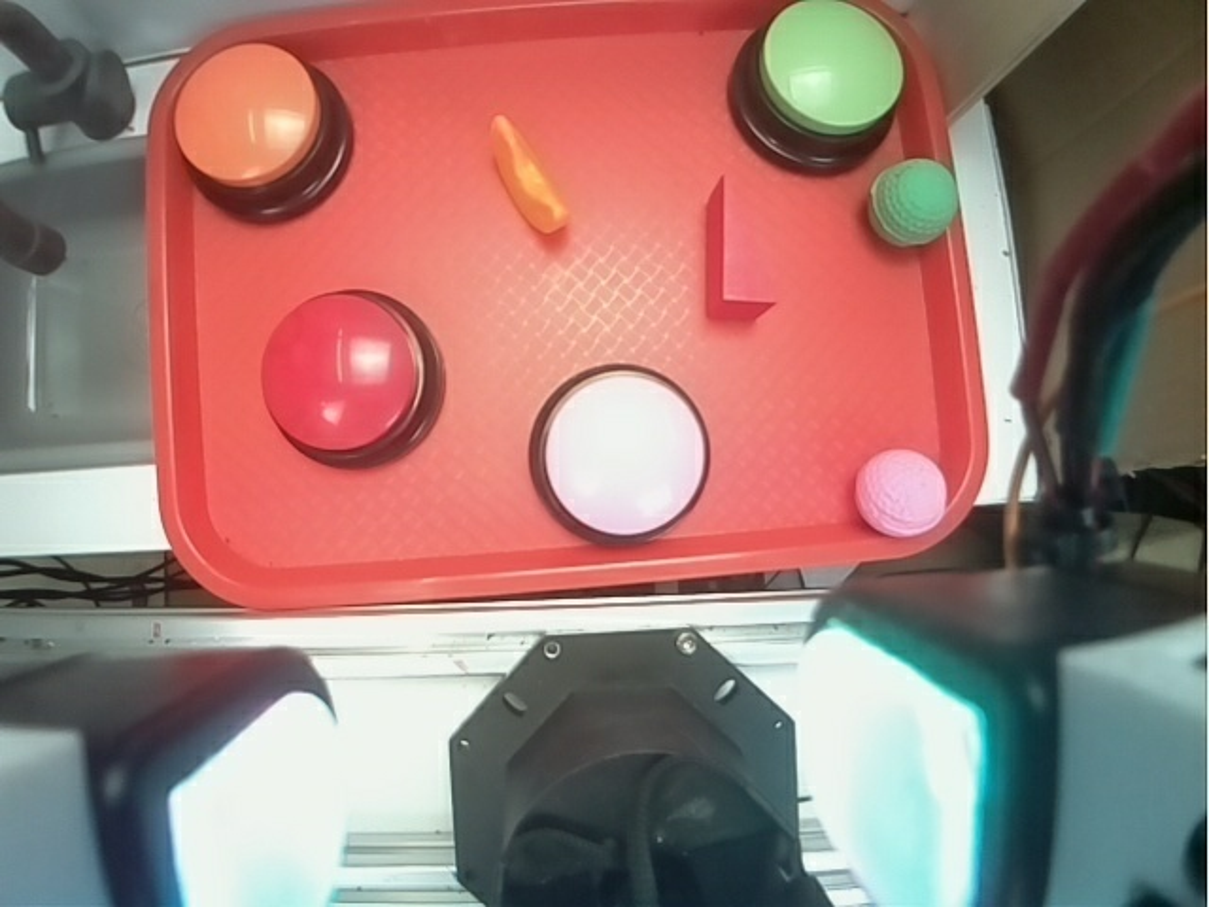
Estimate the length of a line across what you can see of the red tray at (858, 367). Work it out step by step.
True size ≈ 39.8 cm
Edges: (153, 315), (966, 269)
Size in pixels = √((966 - 153)² + (315 - 269)²) = 814 px
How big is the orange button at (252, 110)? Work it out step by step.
True size ≈ 6.9 cm
Edges: (195, 167), (300, 63)
Size in pixels = √((300 - 195)² + (167 - 63)²) = 148 px
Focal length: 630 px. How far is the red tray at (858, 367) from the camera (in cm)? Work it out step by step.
Distance = focal length × true size / size in pixels = 630 × 39.8 / 814 = 30.8 cm
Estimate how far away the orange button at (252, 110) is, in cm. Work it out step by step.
Distance = focal length × true size / size in pixels = 630 × 6.9 / 148 = 29.4 cm
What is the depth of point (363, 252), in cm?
31.0
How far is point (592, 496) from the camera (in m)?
0.274
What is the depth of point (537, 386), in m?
0.307
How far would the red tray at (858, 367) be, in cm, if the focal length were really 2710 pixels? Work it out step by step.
Distance = focal length × true size / size in pixels = 2710 × 39.8 / 814 = 132.5 cm
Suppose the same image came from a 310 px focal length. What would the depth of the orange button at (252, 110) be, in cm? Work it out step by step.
Distance = focal length × true size / size in pixels = 310 × 6.9 / 148 = 14.5 cm
